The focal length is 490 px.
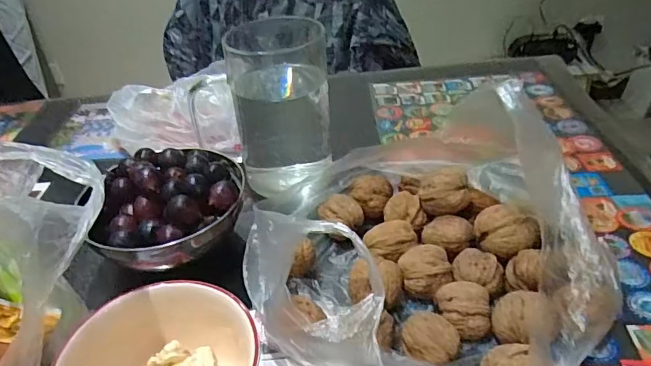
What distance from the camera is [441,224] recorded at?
389 mm

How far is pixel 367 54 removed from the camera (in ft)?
3.86

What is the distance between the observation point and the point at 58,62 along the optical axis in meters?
1.85

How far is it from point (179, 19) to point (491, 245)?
0.97m

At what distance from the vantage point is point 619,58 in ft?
7.01

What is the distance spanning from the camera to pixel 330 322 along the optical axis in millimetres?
295

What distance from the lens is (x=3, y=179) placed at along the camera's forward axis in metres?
0.31

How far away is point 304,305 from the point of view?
32.8 cm

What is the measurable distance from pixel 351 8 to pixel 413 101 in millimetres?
591

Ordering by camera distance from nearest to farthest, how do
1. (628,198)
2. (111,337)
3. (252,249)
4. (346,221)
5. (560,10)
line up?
(111,337), (252,249), (346,221), (628,198), (560,10)

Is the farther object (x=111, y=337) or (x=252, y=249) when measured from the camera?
(x=252, y=249)

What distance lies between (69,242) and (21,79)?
0.93 metres

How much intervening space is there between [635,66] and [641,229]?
79.56 inches

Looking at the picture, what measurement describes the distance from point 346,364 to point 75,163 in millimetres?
211

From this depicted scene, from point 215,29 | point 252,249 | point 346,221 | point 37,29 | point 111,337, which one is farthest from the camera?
point 37,29

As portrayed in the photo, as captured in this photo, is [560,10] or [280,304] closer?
[280,304]

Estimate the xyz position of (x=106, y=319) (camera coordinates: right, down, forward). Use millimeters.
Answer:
(-135, 84, 290)

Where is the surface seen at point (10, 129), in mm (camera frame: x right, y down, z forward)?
(-419, -71, 623)

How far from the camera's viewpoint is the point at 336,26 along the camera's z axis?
115.3 cm

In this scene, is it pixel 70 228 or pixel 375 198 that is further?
pixel 375 198

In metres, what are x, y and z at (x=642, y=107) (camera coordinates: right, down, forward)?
(1.297, -0.307, 2.165)

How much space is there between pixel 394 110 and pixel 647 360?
14.70 inches

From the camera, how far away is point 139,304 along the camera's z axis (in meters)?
0.31
